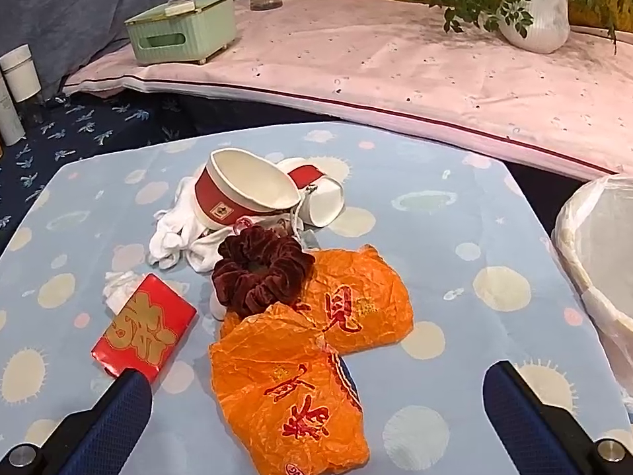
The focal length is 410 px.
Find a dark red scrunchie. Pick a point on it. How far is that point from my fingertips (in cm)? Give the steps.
Where the fingertips would meet: pixel (313, 353), depth ~ 13.1 cm
Dark red scrunchie: pixel (260, 268), depth ~ 30.4 cm
Forward = object depth - fingertip depth = 30.4 - 13.1 = 17.3 cm
Right of the fingertips ~ -4.0 cm
Down from the fingertips ~ -1.9 cm
Distance = sqrt(forward**2 + right**2 + down**2) = sqrt(17.3**2 + (-4.0)**2 + (-1.9)**2) = 17.9 cm
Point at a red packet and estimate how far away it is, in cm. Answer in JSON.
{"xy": [145, 331], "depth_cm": 30.0}
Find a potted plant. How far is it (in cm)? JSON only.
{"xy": [534, 17], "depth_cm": 60.9}
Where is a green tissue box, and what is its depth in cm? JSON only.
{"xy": [181, 30], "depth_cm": 63.4}
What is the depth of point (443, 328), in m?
0.310
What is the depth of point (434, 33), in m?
0.740
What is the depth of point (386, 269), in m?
0.308
